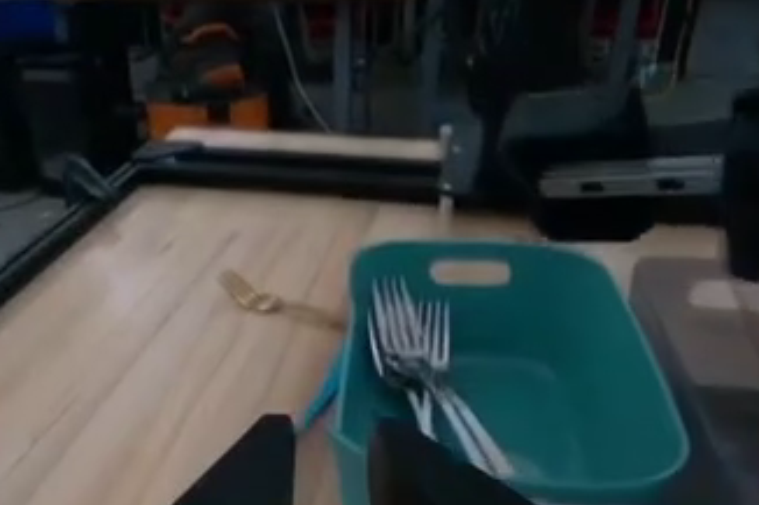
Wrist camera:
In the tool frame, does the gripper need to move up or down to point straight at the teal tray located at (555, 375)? down
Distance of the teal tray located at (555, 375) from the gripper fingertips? roughly 390 millimeters
